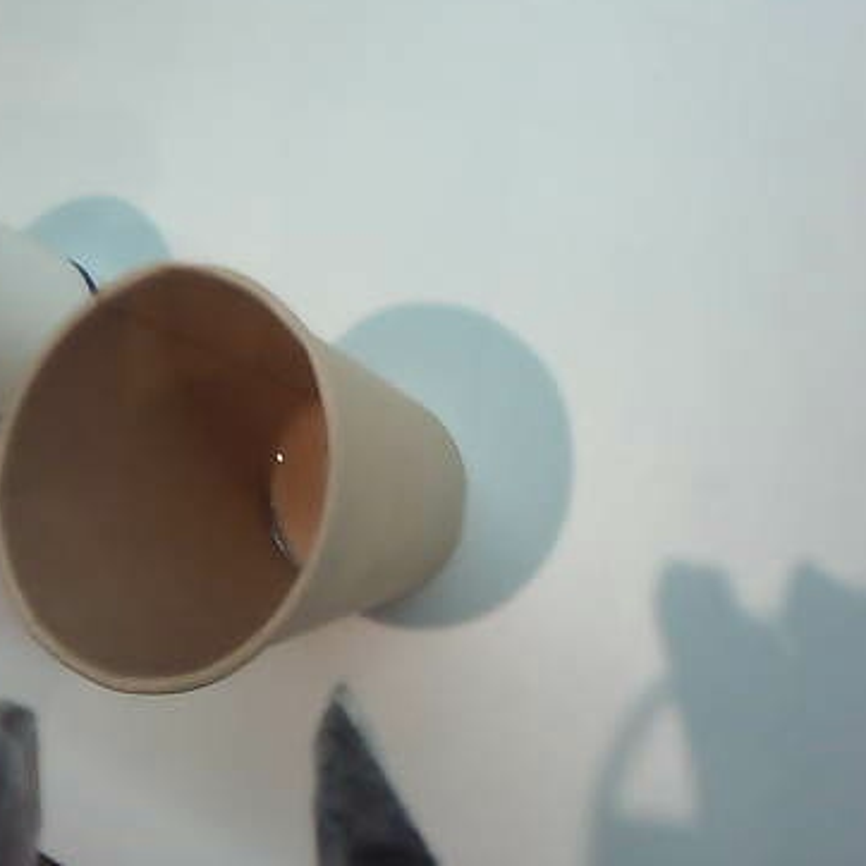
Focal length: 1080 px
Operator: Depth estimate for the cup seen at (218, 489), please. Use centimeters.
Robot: 26.4
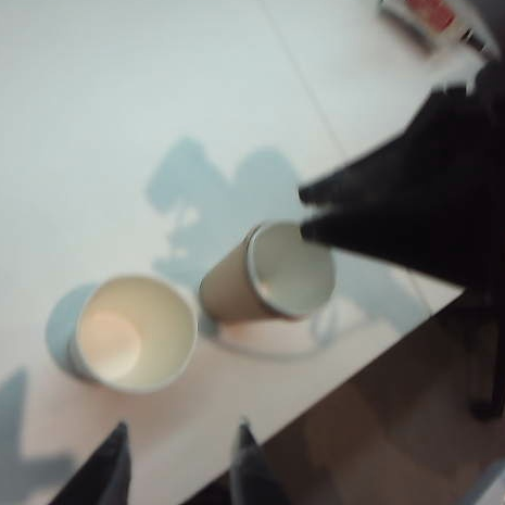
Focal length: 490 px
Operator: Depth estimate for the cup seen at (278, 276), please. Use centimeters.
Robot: 39.4
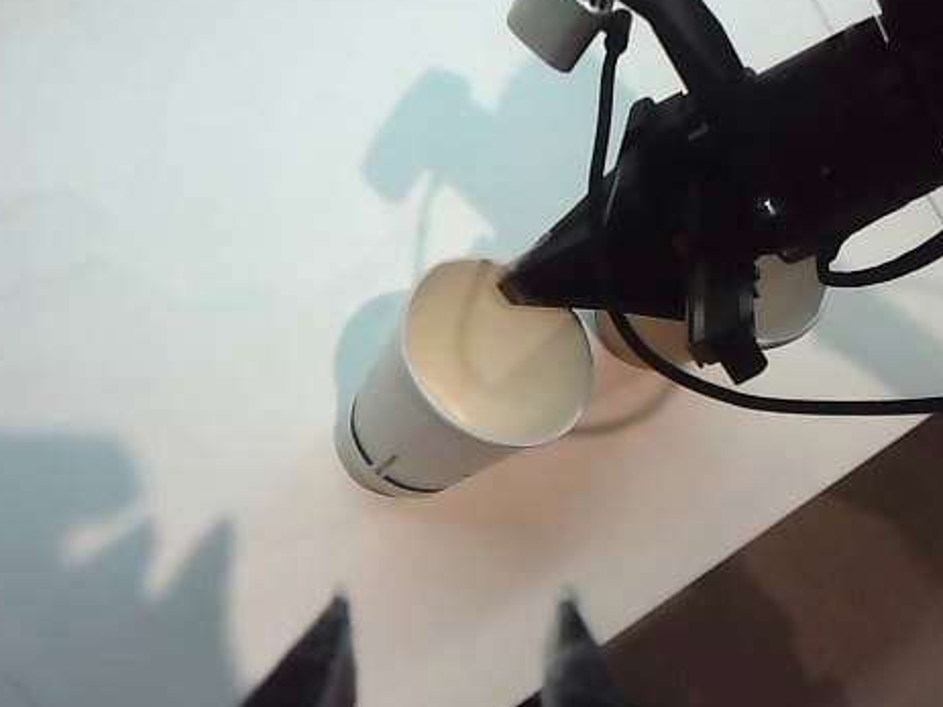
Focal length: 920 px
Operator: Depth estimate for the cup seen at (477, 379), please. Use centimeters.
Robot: 34.7
